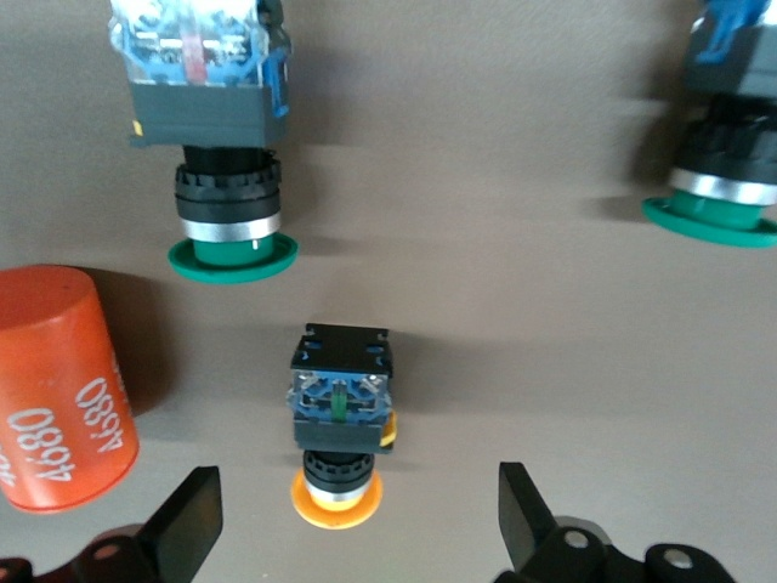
### The orange cylinder at pixel (68, 437) relative to the end effector axis, up/down, as seen from the wrist camera?
Up: 1.3 centimeters.

### gripper to the orange cylinder at pixel (68, 437): go left or go right?
Left.

